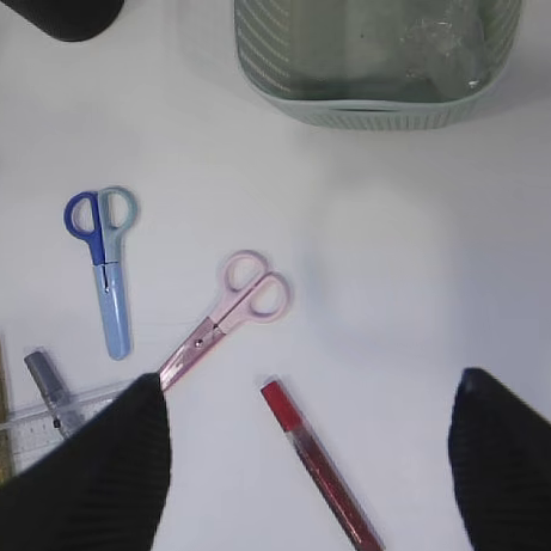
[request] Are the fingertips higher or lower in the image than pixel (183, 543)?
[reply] higher
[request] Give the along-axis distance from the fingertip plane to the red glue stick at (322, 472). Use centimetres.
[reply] 19.0 centimeters
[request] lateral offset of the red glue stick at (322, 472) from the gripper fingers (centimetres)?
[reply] right: 1.3 centimeters
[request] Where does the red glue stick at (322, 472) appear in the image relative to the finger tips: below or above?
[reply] below
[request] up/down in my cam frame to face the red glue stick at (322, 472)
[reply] down
